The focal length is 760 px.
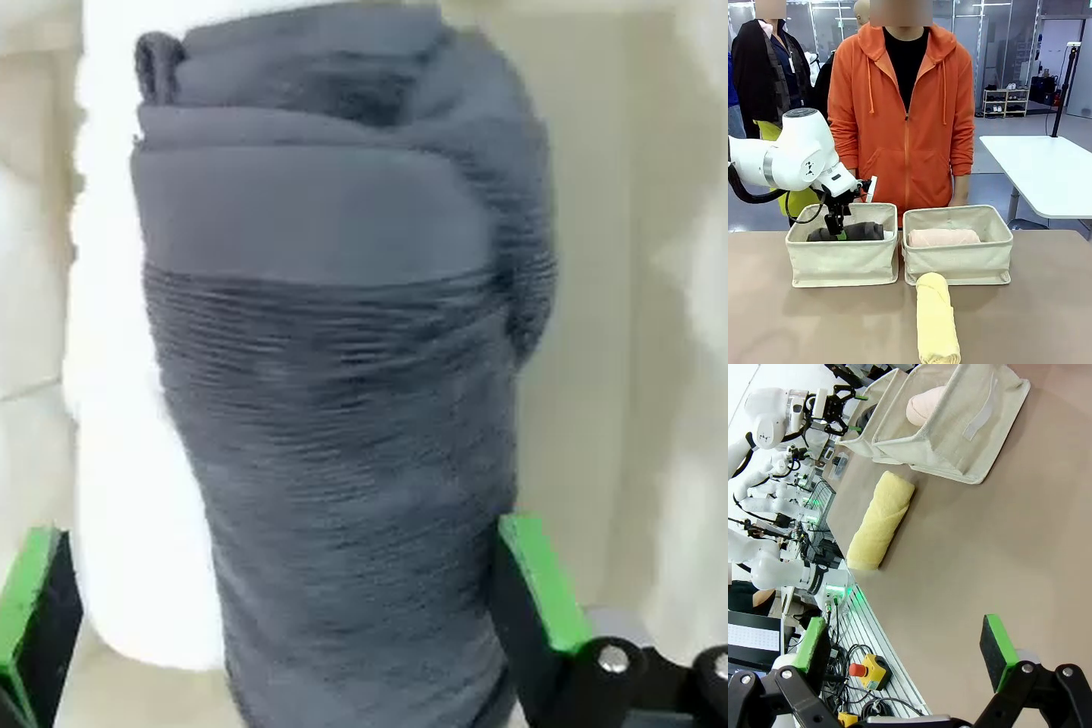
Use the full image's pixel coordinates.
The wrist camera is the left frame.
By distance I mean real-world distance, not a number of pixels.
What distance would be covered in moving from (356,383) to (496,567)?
1.75 inches

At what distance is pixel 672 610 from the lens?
0.20m

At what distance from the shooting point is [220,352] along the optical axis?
0.12 m

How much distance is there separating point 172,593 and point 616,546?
154 millimetres

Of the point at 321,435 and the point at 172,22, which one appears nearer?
the point at 321,435

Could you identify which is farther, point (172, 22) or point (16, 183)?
point (16, 183)

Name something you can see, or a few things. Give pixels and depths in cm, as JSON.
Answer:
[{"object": "dark grey towel", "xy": [335, 445], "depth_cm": 12.7}, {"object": "white towel", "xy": [130, 509], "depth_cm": 19.5}]

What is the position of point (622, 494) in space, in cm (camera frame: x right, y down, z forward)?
(9.1, 4.6, 25.2)

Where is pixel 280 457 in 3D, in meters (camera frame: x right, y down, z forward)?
(-0.014, 0.016, 0.129)

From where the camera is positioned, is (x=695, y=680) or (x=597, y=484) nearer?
(x=695, y=680)

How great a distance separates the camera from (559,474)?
25.7cm

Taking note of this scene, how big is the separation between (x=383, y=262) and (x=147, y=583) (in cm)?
13.2

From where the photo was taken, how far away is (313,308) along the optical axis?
0.12 metres

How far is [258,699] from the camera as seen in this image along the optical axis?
0.15 m

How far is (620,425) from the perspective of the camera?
0.814 ft

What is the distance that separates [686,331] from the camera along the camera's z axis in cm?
20.8

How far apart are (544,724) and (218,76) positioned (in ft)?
0.36

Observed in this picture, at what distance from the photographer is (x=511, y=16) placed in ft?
0.70
